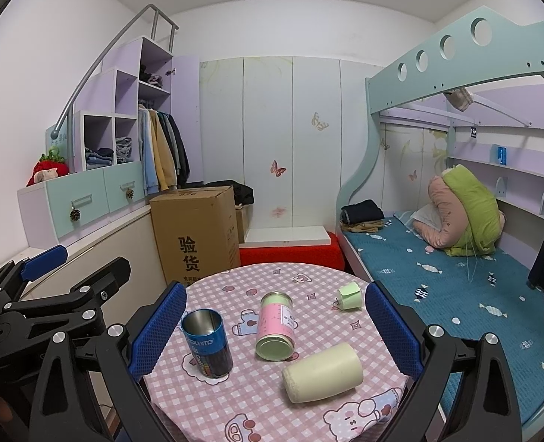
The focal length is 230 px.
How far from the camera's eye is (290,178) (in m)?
1.850

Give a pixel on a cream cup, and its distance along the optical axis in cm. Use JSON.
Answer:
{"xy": [322, 372], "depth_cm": 25.8}

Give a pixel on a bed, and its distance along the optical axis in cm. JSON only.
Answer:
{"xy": [462, 276], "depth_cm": 92.0}

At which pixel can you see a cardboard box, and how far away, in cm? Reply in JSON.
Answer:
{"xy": [197, 232], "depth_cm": 122.6}

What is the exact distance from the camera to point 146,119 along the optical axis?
3.960 ft

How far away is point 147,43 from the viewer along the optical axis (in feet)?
3.542

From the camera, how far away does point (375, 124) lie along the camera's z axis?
5.384ft

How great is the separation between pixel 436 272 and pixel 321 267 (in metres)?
0.863

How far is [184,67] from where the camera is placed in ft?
4.883

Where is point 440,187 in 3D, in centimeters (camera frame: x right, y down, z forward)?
(121.4, -23.6, 131.3)

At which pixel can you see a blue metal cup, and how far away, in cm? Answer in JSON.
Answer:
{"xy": [207, 342], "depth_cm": 28.9}

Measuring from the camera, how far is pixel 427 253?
124.6 cm

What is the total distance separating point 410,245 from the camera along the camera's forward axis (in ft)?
4.497

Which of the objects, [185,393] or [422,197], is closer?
[185,393]

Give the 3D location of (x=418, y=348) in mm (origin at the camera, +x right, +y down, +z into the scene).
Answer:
(53, 47, 61)

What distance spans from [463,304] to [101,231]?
172.4cm

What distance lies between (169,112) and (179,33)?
826mm

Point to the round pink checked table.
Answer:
(275, 418)

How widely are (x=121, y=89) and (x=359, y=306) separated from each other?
5.647 feet

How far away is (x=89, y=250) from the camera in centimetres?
72.4

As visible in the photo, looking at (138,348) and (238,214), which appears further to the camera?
(238,214)

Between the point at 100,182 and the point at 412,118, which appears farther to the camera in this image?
the point at 412,118
